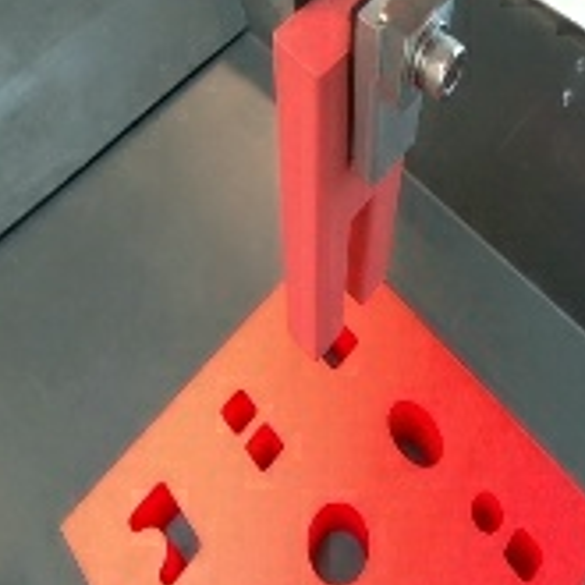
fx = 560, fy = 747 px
- Depth difference? the surface at column 239, row 115 vs. the surface at column 296, row 200.
- 15.3 in more distance.
- depth check: the surface at column 23, row 72 vs the surface at column 448, row 487, which is farther
- It's the surface at column 23, row 72.
- Distance between the surface at column 448, row 487 and the surface at column 23, row 72 please
- It's about 17.0 in.
- Tell me how far into the scene the surface at column 186, row 118 sits, measured from the camera.
- Somewhere near 21.0 in.
- In terms of depth, which comes first from the camera: the surface at column 86, row 97 or the surface at column 452, row 140?
- The nearer one is the surface at column 452, row 140.
- What's the straight distance from the surface at column 86, row 97 over to the surface at column 296, row 200?
- Straight line: 17.0 in.
